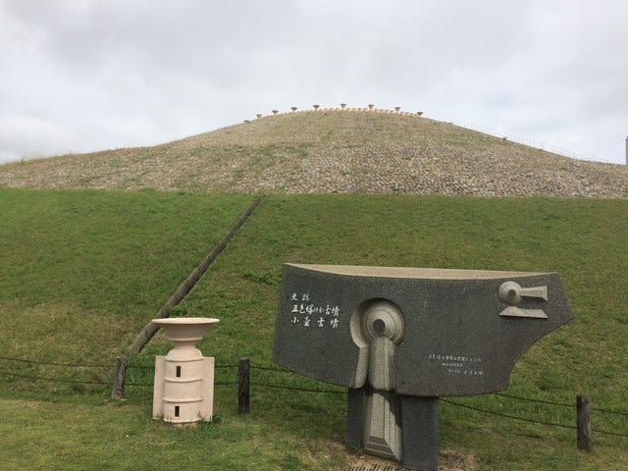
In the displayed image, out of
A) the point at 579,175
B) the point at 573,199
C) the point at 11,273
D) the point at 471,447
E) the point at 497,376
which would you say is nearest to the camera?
the point at 497,376

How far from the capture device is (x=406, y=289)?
20.3ft

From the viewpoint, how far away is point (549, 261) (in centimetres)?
1530

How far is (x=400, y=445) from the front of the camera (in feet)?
20.5

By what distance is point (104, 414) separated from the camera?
7.76 meters

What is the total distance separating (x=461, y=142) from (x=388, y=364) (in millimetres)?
29466

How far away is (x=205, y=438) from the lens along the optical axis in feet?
22.0

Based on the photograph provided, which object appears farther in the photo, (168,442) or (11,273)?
(11,273)

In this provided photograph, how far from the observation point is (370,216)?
65.9 ft

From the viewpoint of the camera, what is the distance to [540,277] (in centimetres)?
605

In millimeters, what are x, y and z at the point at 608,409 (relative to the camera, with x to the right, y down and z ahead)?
(4967, 2934, 8422)

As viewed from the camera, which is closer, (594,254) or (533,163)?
(594,254)

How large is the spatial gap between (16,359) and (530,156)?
29718 millimetres

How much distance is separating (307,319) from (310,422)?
6.68ft

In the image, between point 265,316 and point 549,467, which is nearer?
point 549,467

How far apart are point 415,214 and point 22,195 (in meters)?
18.8

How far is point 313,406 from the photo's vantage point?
28.1 ft

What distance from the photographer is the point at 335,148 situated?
3080cm

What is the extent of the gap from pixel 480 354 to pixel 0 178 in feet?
104

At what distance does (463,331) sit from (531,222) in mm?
15034

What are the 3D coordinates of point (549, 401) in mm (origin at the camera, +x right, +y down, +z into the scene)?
(3936, 2786, 8375)

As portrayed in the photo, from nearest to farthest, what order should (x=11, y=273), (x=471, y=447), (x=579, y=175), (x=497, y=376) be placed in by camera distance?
(x=497, y=376) → (x=471, y=447) → (x=11, y=273) → (x=579, y=175)

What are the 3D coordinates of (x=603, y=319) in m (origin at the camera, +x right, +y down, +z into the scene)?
(6.71, 1.94, 11.57)
